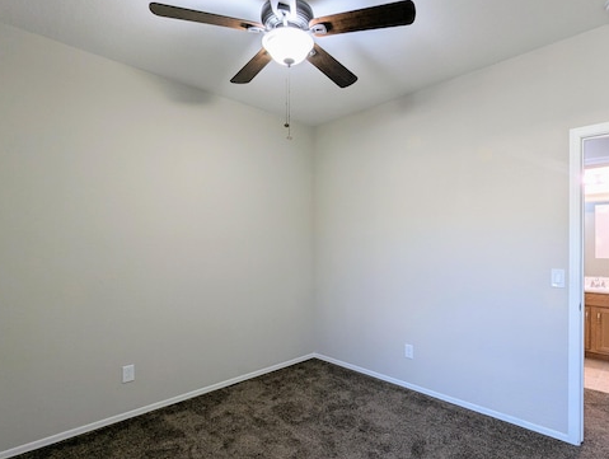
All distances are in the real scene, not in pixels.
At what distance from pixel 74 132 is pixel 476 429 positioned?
3.57m

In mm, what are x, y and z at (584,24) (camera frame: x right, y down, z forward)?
(1761, -1283, 2116)

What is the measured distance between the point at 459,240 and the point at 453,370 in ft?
3.59

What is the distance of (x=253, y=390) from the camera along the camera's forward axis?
10.5 ft

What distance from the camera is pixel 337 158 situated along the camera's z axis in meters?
3.92

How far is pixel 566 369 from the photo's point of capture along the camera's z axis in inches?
87.5

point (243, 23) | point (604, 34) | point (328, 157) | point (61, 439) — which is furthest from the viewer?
point (328, 157)

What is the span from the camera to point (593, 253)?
4.58 metres

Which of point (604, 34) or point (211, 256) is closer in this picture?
point (604, 34)

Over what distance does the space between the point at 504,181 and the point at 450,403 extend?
1.87 meters

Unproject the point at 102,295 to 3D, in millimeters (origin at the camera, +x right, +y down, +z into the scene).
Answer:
(-1486, 496, 2717)

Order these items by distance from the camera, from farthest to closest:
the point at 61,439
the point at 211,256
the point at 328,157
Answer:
the point at 328,157, the point at 211,256, the point at 61,439

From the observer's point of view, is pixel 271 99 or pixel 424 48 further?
pixel 271 99

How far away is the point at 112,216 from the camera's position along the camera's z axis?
2777mm

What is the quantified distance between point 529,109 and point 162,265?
10.2ft

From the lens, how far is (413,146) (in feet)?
10.5

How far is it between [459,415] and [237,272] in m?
2.30

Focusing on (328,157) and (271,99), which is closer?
(271,99)

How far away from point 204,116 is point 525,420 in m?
3.60

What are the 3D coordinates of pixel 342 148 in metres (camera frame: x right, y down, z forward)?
(0.44, -0.89, 3.86)

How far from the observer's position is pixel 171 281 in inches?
121

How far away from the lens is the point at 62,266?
2552 millimetres

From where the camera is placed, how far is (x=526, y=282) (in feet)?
8.00
